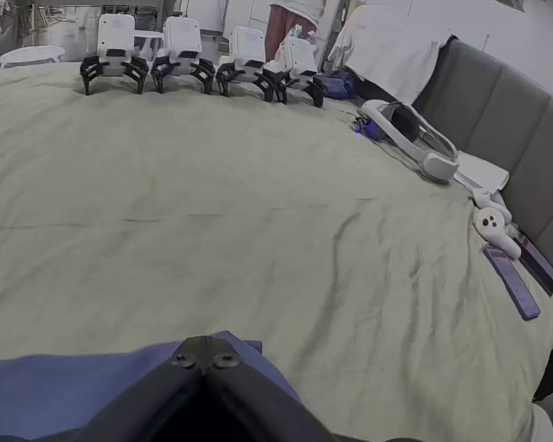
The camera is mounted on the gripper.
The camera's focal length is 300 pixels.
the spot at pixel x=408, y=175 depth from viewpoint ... 0.621 metres
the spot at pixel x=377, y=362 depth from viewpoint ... 0.248 metres
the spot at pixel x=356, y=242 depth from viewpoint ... 0.373 metres
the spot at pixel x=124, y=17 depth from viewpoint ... 0.520 metres
